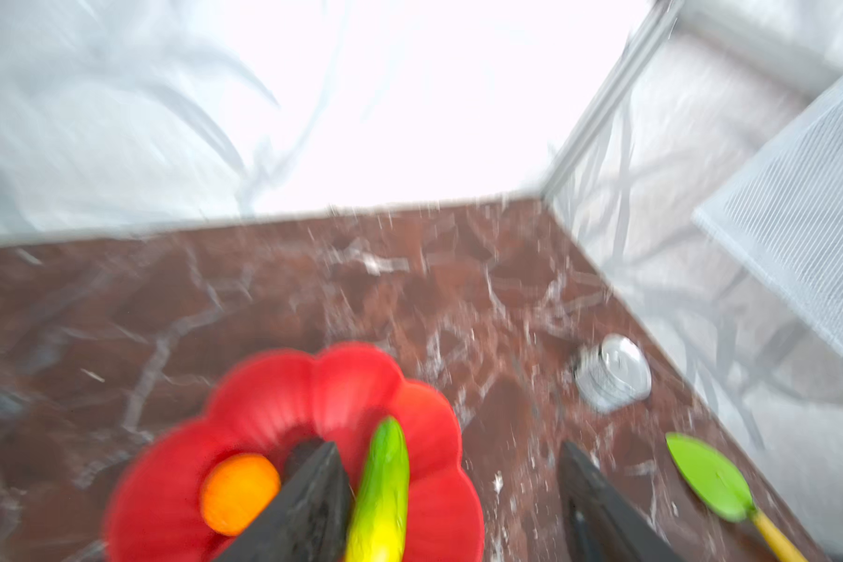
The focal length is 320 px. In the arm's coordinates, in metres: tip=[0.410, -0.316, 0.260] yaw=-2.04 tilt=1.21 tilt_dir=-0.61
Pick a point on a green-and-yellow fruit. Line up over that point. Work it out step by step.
Green-and-yellow fruit: pixel (376, 537)
Where the gripper would land: (351, 533)
Gap right in the picture ~ 0.018 m
Gap up in the picture ~ -0.002 m
Picture right, in the arm's axes = (cos(yaw), sin(yaw)) = (cos(-2.04), sin(-2.04)) = (-0.452, -0.892)
Picture up, in the arm's axes = (-sin(yaw), cos(yaw)) = (0.892, -0.452)
Move = gap right * picture right + gap up * picture up = 0.018 * (-0.452, -0.892) + (-0.002) * (0.892, -0.452) = (-0.010, -0.015) m
Goal = tip + move = (0.410, -0.316) + (-0.010, -0.015) = (0.400, -0.331) m
Length of the move = sqrt((-0.010)**2 + (-0.015)**2) = 0.018 m
Lined up before moving (within 0.02 m)? 0.018 < 0.02, so yes
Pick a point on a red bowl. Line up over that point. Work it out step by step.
Red bowl: pixel (288, 396)
Where the gripper would land: (351, 533)
Gap right in the picture ~ -0.072 m
Gap up in the picture ~ 0.094 m
Picture right, in the arm's axes = (cos(yaw), sin(yaw)) = (cos(-2.04), sin(-2.04)) = (-0.452, -0.892)
Picture up, in the arm's axes = (-sin(yaw), cos(yaw)) = (0.892, -0.452)
Move = gap right * picture right + gap up * picture up = -0.072 * (-0.452, -0.892) + 0.094 * (0.892, -0.452) = (0.116, 0.022) m
Goal = tip + move = (0.410, -0.316) + (0.116, 0.022) = (0.526, -0.294) m
Length of the move = sqrt(0.116**2 + 0.022**2) = 0.118 m
Lined up before moving (within 0.02 m)? 0.118 >= 0.02, so no
